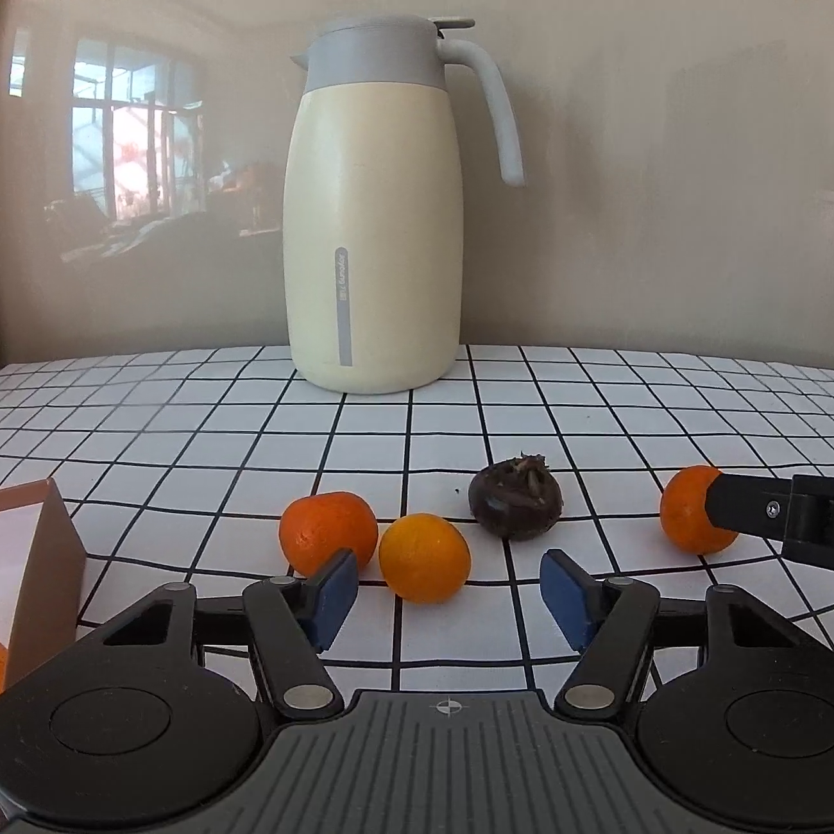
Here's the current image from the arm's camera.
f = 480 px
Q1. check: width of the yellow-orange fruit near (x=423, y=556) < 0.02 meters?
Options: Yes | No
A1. No

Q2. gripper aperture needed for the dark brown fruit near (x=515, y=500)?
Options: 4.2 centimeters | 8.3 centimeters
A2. 4.2 centimeters

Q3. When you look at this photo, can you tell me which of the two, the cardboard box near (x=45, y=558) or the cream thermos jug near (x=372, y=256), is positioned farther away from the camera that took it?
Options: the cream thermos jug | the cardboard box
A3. the cream thermos jug

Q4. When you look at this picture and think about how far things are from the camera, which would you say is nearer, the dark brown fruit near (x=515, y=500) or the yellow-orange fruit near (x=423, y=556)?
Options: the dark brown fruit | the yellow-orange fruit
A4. the yellow-orange fruit

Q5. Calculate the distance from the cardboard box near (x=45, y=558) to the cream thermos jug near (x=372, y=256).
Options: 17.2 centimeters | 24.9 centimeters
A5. 24.9 centimeters

